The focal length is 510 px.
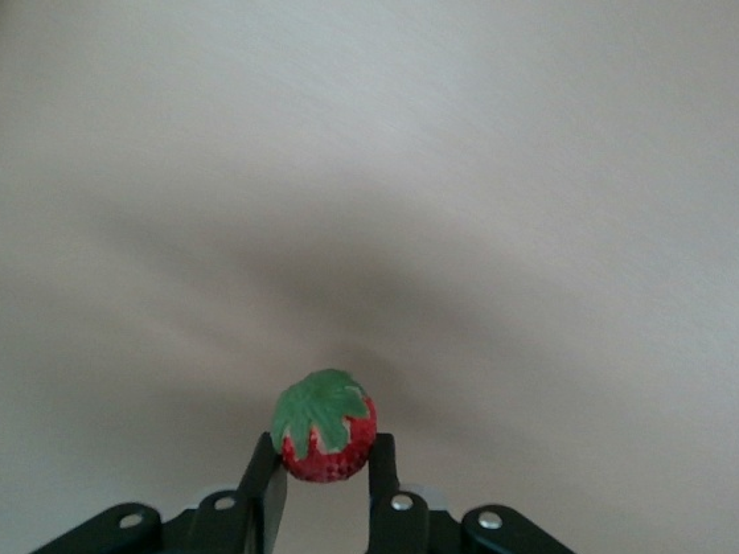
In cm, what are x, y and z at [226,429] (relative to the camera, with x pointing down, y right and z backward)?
(6.9, -6.5, -23.2)

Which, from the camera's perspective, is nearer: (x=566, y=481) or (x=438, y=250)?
(x=438, y=250)

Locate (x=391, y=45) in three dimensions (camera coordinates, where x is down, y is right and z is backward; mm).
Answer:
(-90, 9, -197)

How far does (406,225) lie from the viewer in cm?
21.3

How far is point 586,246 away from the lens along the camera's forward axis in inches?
8.58

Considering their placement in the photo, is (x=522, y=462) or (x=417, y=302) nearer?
(x=417, y=302)

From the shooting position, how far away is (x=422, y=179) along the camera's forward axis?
20.9cm

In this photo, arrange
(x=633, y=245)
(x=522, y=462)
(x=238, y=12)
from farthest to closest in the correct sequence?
(x=522, y=462), (x=633, y=245), (x=238, y=12)

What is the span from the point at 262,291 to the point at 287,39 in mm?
101

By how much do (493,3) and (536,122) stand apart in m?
0.05

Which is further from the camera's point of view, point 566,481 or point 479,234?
point 566,481

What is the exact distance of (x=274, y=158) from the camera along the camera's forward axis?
205 mm

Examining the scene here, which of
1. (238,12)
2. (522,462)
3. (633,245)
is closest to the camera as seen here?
(238,12)

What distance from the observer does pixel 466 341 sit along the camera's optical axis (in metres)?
0.23

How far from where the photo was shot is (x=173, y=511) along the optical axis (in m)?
0.24

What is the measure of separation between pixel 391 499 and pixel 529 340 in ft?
0.42

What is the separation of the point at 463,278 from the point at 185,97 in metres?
0.14

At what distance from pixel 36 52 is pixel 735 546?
38.3 cm

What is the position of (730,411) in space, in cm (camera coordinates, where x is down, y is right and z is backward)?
(6.2, 16.6, -23.9)

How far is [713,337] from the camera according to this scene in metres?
0.23

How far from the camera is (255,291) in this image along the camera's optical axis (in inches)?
8.57

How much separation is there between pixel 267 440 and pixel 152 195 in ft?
0.37

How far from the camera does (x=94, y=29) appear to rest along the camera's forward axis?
0.19m
